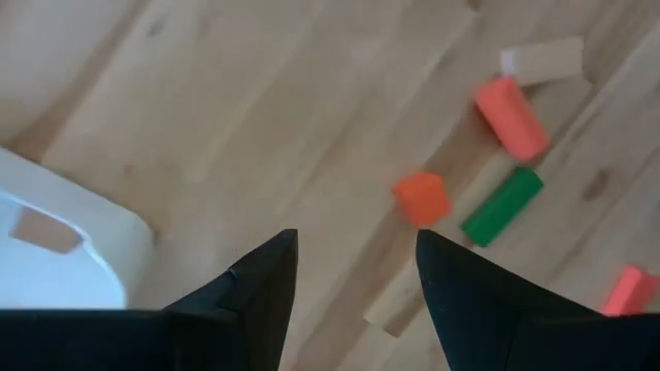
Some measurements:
### Someone wants to drag the red cube at column 422, row 196 to the white bin at column 62, row 247. Do they drag it right or left in the picture? Return JSON.
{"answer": "left"}

### Against the red cube at column 422, row 196, is the pale wood bar at column 545, row 60 positioned right or left in this shot? Return JSON.
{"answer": "right"}

### Going by the image alone, is the green bar at column 503, row 204 on the right or the left of the white bin at column 62, row 247? Return JSON.
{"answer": "right"}

### Which side of the image should the red bar at column 509, row 116 move toward to become horizontally centred? Return JSON.
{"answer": "left"}

### Is the green bar at column 503, row 204 narrow enough to fit between gripper fingers opened all the way to 5 cm? Return JSON.
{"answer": true}

### In the robot's view, is the pale wood bar at column 545, row 60 narrower than 2 cm? Return JSON.
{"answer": false}

